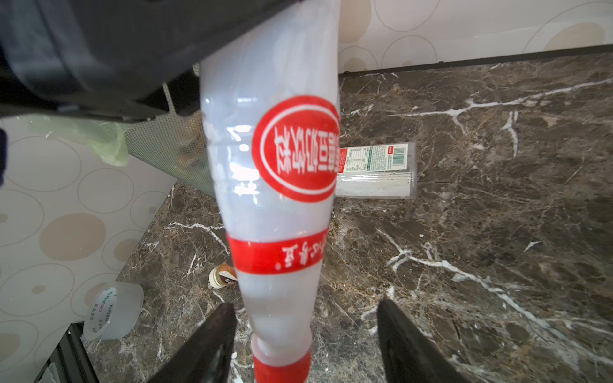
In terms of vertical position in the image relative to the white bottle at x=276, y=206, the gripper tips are further down.
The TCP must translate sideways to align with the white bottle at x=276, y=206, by 1.0 cm to the left.
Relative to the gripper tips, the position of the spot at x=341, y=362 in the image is lower.
